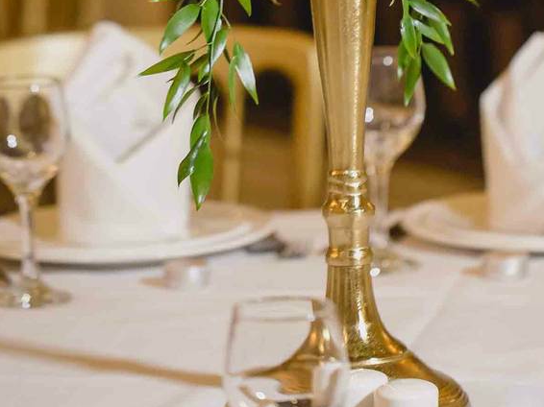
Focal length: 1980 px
the white dinner plate near x=57, y=250 distance from the white folded napkin near x=121, y=147: 0.11m
the white folded napkin near x=121, y=147 aperture needed: 0.11m
the white folded napkin near x=121, y=147 len: 0.19m
